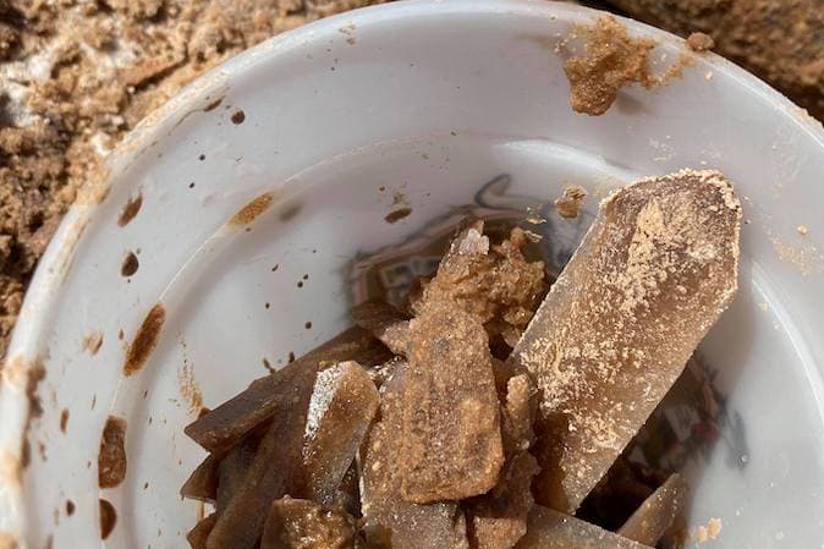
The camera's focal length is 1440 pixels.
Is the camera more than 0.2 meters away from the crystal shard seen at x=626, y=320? yes
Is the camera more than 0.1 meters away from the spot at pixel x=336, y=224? yes
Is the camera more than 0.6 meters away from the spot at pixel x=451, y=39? no
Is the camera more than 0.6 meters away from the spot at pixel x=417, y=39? no
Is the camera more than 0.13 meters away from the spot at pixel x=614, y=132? yes
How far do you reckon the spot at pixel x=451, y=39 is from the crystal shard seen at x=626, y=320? Around 6.3 centimeters.
